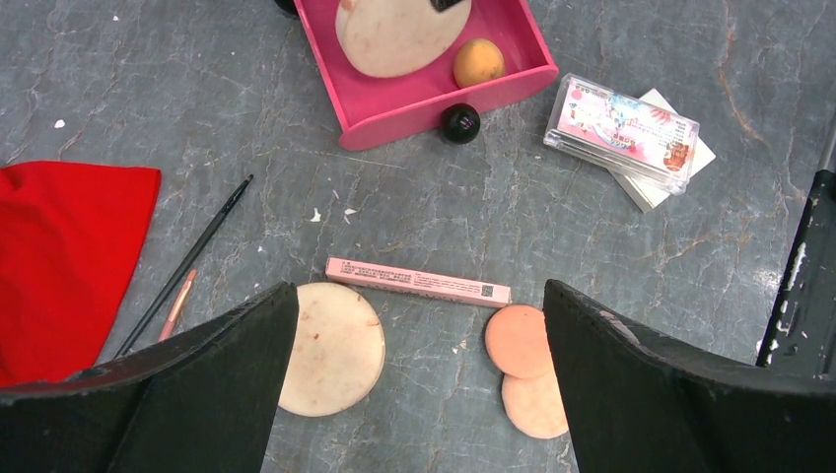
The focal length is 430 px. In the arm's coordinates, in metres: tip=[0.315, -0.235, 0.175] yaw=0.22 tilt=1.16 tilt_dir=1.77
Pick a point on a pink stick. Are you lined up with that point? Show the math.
Pink stick: pixel (418, 282)
Going straight down, the gripper lands at: (408, 325)
Offset right in the picture ≈ 0.006 m
Offset up in the picture ≈ 0.027 m
Picture right, in the arm's axes = (cos(yaw), sin(yaw)) = (cos(0.22), sin(0.22)) = (0.976, 0.218)
Picture up, in the arm's axes = (-sin(yaw), cos(yaw)) = (-0.218, 0.976)
Move = offset right × picture right + offset up × picture up = 0.006 × (0.976, 0.218) + 0.027 × (-0.218, 0.976) = (0.000, 0.028) m
New position = tip + move = (0.315, -0.235) + (0.000, 0.028) = (0.315, -0.207) m
Distance to move = √(0.000² + 0.028²) = 0.028 m
Lined up (within 0.02 m)? 0.028 ≥ 0.02, so no
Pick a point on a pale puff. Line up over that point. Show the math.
Pale puff: pixel (333, 349)
Going straight down, the gripper lands at: (408, 325)
Offset right in the picture ≈ -0.050 m
Offset up in the picture ≈ -0.018 m
Picture right, in the arm's axes = (cos(yaw), sin(yaw)) = (cos(0.22), sin(0.22)) = (0.976, 0.218)
Picture up, in the arm's axes = (-sin(yaw), cos(yaw)) = (-0.218, 0.976)
Move = offset right × picture right + offset up × picture up = -0.050 × (0.976, 0.218) + (-0.018) × (-0.218, 0.976) = (-0.045, -0.028) m
New position = tip + move = (0.315, -0.235) + (-0.045, -0.028) = (0.270, -0.263) m
Distance to move = √((-0.045)² + (-0.028)²) = 0.053 m
Lined up before the move (within 0.02 m)? 0.053 ≥ 0.02, so no
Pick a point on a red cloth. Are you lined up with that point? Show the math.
Red cloth: pixel (60, 256)
Going straight down, the gripper lands at: (408, 325)
Offset right in the picture ≈ -0.235 m
Offset up in the picture ≈ 0.043 m
Picture right, in the arm's axes = (cos(yaw), sin(yaw)) = (cos(0.22), sin(0.22)) = (0.976, 0.218)
Picture up, in the arm's axes = (-sin(yaw), cos(yaw)) = (-0.218, 0.976)
Move = offset right × picture right + offset up × picture up = -0.235 × (0.976, 0.218) + 0.043 × (-0.218, 0.976) = (-0.239, -0.009) m
New position = tip + move = (0.315, -0.235) + (-0.239, -0.009) = (0.076, -0.244) m
Distance to move = √((-0.239)² + (-0.009)²) = 0.239 m
Lined up (within 0.02 m)? 0.239 ≥ 0.02, so no
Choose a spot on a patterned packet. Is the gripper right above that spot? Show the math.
Patterned packet: pixel (624, 118)
Going straight down, the gripper lands at: (408, 325)
Offset right in the picture ≈ 0.168 m
Offset up in the picture ≈ 0.157 m
Picture right, in the arm's axes = (cos(yaw), sin(yaw)) = (cos(0.22), sin(0.22)) = (0.976, 0.218)
Picture up, in the arm's axes = (-sin(yaw), cos(yaw)) = (-0.218, 0.976)
Move = offset right × picture right + offset up × picture up = 0.168 × (0.976, 0.218) + 0.157 × (-0.218, 0.976) = (0.130, 0.190) m
New position = tip + move = (0.315, -0.235) + (0.130, 0.190) = (0.445, -0.045) m
Distance to move = √(0.130² + 0.190²) = 0.230 m
Lined up (within 0.02 m)? 0.230 ≥ 0.02, so no
